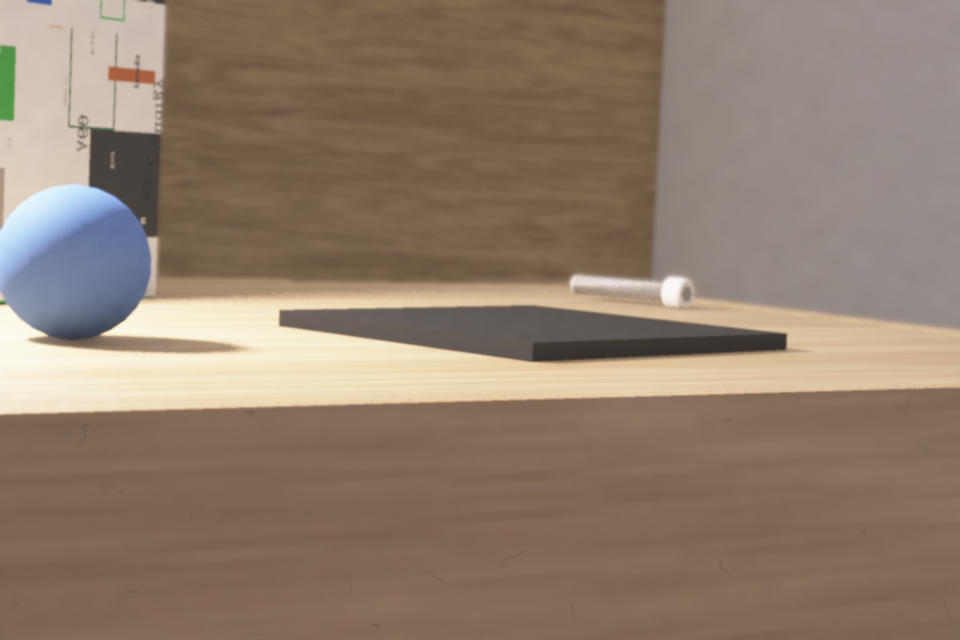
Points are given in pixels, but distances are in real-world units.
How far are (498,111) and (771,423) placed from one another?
3.948 m

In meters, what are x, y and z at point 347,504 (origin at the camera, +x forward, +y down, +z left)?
(0.313, 0.030, 0.021)

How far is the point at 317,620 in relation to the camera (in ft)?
1.024

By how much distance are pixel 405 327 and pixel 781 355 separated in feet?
0.281

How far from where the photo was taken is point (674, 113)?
14.792ft

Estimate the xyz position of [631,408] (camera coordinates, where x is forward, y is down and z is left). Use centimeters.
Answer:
(34.2, 1.5, -2.7)

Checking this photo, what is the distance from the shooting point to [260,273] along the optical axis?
156.19 inches

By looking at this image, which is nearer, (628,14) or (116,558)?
(116,558)

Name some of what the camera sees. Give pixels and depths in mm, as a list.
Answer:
- ball (73, 262): 384 mm
- tile (532, 332): 422 mm

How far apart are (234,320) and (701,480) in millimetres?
156

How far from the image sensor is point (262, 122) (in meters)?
3.940

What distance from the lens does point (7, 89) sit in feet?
1.570

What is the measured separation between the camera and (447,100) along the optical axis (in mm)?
4197

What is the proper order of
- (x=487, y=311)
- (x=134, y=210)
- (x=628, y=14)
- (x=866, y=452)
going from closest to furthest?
(x=866, y=452) → (x=487, y=311) → (x=134, y=210) → (x=628, y=14)

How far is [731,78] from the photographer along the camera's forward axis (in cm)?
435.2

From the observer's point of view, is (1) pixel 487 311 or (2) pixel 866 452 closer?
(2) pixel 866 452

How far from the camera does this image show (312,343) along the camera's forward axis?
417mm

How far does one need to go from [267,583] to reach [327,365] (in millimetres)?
73
